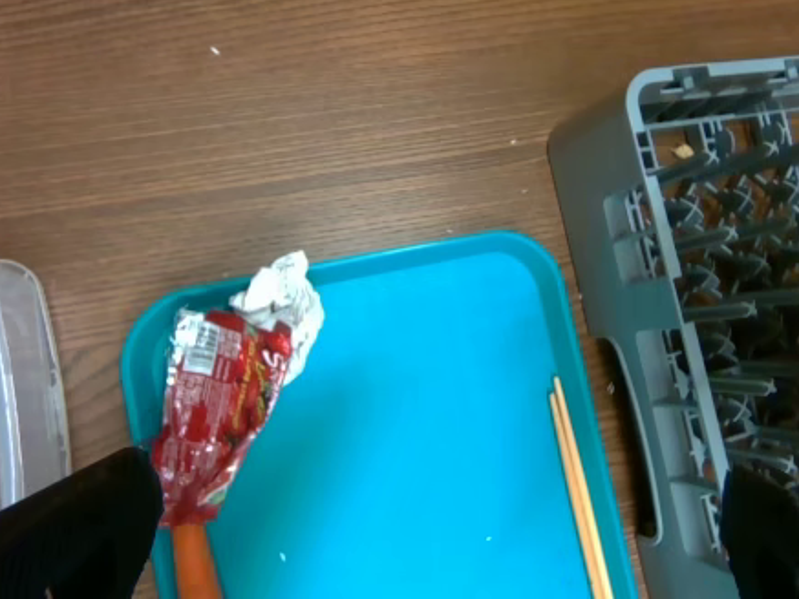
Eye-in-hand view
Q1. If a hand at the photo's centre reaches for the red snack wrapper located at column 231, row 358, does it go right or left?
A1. Left

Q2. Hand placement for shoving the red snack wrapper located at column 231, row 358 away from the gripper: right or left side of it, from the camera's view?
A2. Right

